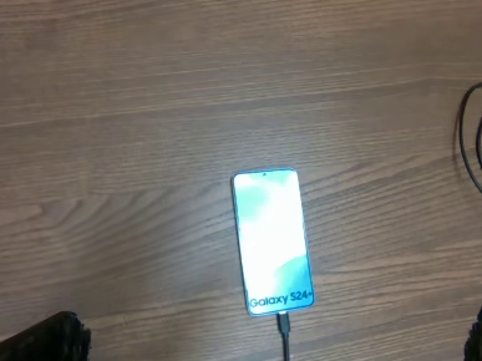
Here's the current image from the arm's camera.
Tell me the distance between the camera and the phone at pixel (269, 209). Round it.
46cm

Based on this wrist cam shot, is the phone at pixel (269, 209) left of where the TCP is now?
Yep

